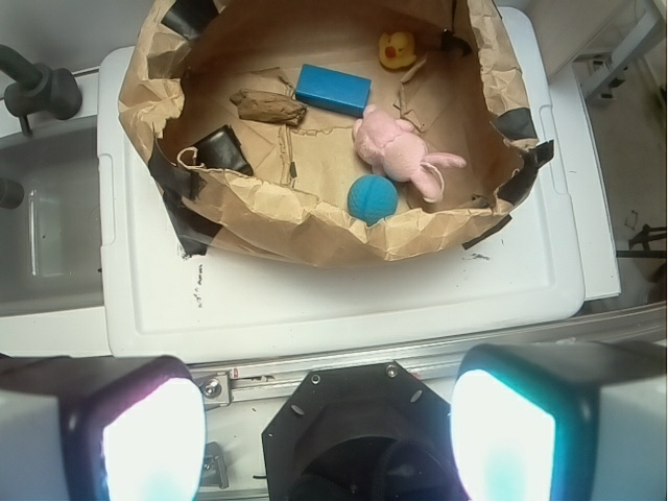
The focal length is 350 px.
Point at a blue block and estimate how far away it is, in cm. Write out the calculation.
Position in the image: (341, 93)
Edge pixels: (297, 81), (366, 99)
Size in pixels = √((366 - 297)² + (99 - 81)²) = 71 px
Actual size ≈ 6.1 cm
Distance from the camera = focal length × actual size / size in pixels = 350 × 6.1 / 71 = 30.1 cm
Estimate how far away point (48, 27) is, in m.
0.278
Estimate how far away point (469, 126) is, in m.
0.286
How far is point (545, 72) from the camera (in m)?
0.307
